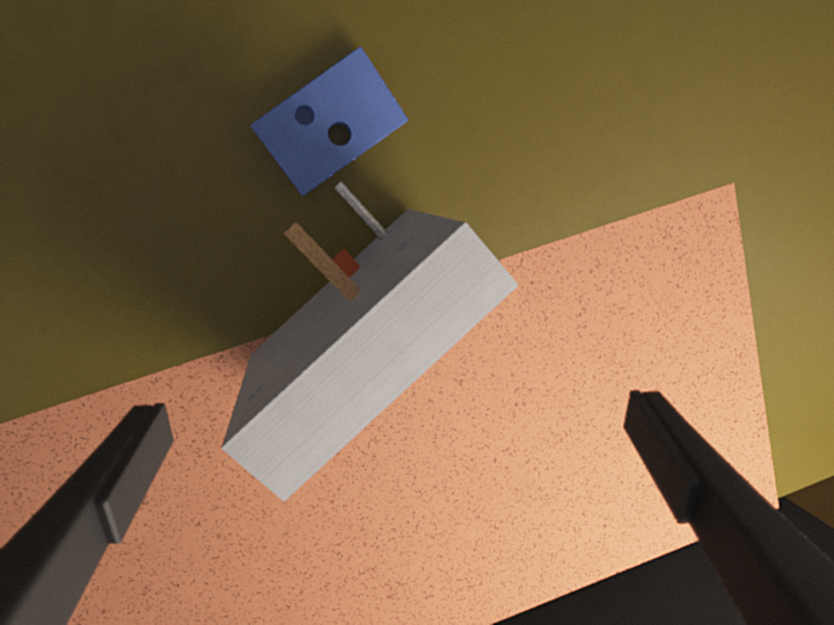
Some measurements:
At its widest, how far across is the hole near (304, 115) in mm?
12
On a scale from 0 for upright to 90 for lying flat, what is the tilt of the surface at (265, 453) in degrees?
90
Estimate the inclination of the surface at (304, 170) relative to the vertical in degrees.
90
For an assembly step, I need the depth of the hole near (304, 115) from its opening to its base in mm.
8
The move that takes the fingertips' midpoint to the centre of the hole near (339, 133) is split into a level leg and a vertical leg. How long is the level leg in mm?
79
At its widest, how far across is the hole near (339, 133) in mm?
15
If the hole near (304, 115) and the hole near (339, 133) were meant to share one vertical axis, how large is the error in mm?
24
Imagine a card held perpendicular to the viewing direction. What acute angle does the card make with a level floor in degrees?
16
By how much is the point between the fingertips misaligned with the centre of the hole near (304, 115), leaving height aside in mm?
91
